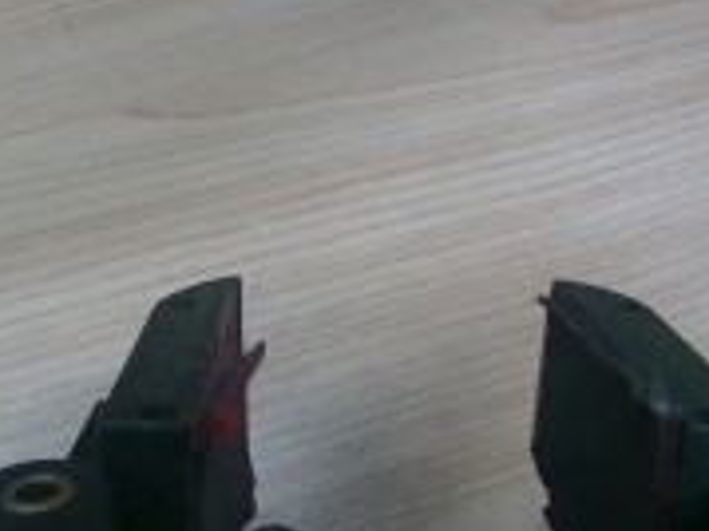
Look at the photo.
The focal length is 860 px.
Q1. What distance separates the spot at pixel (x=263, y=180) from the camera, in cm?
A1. 16.0 cm

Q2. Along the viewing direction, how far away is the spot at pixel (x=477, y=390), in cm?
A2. 13.6 cm

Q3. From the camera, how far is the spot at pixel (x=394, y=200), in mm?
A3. 158 mm

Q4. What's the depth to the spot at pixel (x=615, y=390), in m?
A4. 0.083 m

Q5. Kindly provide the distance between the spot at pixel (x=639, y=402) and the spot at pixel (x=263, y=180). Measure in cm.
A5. 9.6 cm

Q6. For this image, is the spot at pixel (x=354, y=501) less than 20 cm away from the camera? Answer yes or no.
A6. Yes

